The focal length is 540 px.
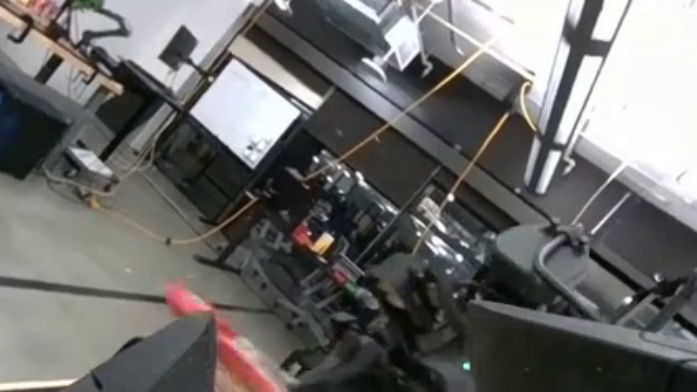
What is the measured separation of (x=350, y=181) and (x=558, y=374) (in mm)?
3820

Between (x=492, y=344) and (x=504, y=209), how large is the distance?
155.76 inches

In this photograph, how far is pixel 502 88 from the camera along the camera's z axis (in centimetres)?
410.0

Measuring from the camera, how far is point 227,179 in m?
3.828

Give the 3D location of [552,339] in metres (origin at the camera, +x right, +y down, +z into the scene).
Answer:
(0.029, 0.021, 0.080)

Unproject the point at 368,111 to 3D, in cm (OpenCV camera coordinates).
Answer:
(13.2, -61.7, 406.4)

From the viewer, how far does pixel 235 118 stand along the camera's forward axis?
372.9cm

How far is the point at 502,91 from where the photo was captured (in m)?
4.090

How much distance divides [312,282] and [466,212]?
1192mm

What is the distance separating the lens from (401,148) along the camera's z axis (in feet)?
13.129

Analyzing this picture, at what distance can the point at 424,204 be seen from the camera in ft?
12.794

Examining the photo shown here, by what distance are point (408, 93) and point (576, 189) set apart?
4.458 ft

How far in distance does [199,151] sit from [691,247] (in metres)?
3.409

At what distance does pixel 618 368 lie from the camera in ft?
0.224

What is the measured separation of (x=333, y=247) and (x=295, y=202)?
0.422m

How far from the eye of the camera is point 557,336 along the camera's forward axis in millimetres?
80

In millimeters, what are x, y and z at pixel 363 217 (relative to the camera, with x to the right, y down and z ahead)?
(94, 158, 3851)

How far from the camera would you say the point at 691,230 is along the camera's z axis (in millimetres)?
3790
